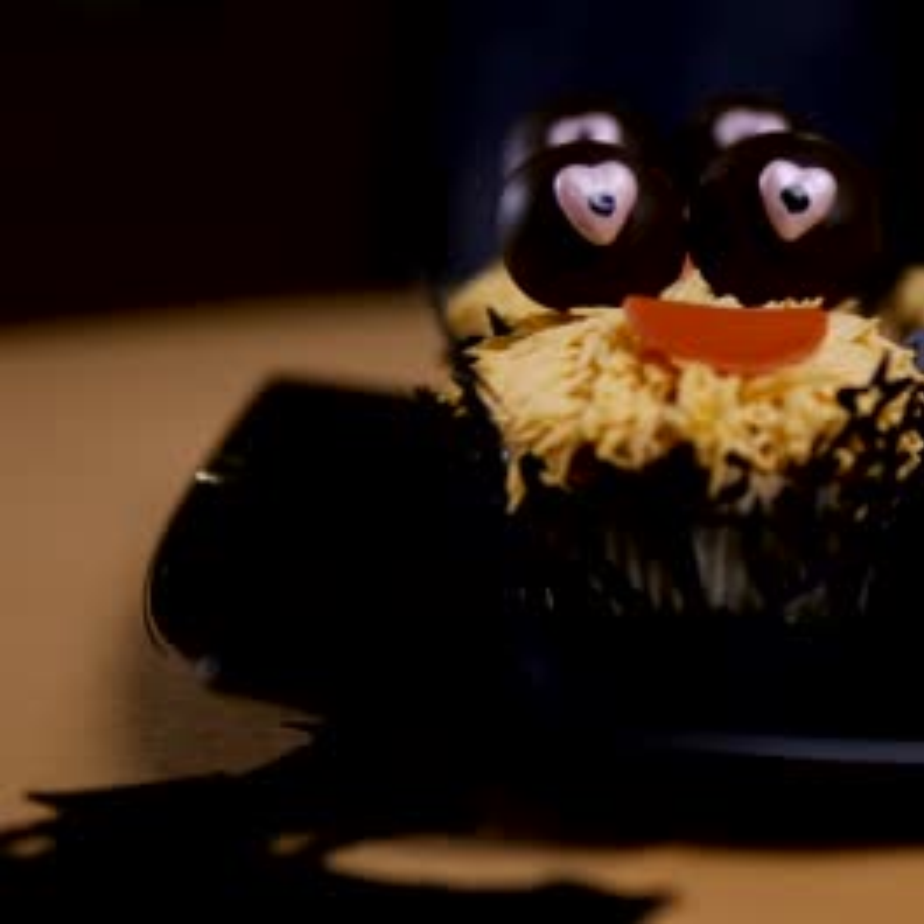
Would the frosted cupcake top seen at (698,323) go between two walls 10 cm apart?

Yep.

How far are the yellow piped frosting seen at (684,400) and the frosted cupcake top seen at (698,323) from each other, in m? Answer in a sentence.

distance from the yellow piped frosting seen at (684,400) to the frosted cupcake top seen at (698,323) is roughly 0.017 m

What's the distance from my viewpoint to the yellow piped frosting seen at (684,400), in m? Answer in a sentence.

Along the camera's viewing axis, the yellow piped frosting seen at (684,400) is 0.502 m out.

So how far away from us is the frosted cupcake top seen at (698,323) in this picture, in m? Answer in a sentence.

From the viewpoint of this photo, the frosted cupcake top seen at (698,323) is 0.514 m away.

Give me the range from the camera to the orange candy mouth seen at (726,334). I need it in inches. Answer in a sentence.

The z-distance from the camera to the orange candy mouth seen at (726,334) is 20.2 in.

